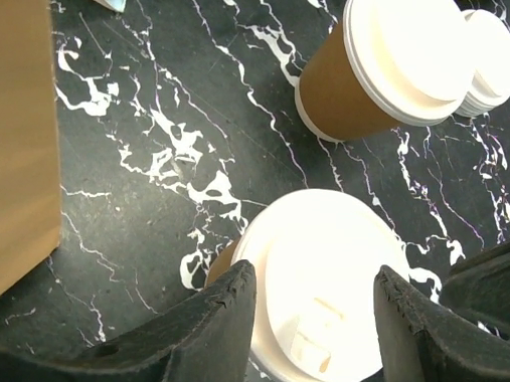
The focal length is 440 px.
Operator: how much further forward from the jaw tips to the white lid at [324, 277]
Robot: 0.015 m
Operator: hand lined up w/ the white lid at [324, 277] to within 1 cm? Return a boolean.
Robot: False
